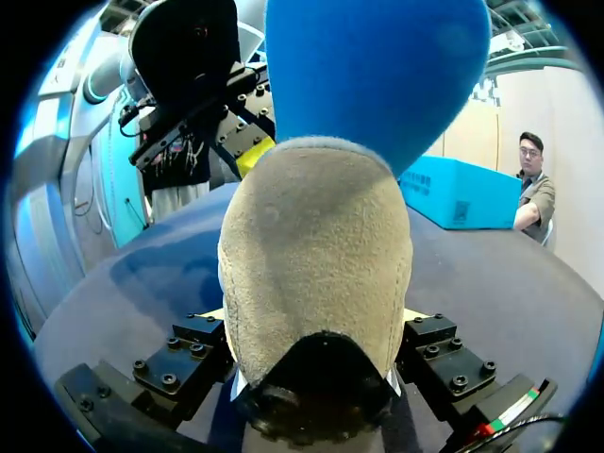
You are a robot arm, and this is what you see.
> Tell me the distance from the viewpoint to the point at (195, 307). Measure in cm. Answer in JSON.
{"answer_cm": 15.5}
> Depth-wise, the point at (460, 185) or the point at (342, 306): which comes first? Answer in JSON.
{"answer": "point at (342, 306)"}
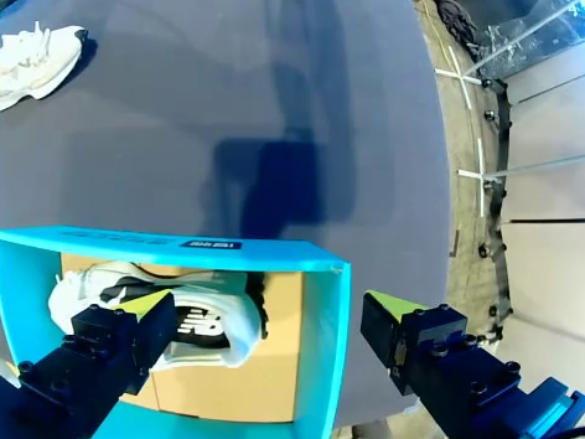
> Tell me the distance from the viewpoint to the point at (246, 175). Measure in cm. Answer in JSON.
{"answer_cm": 31.7}
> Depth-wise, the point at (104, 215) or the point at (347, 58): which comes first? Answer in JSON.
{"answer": "point at (104, 215)"}
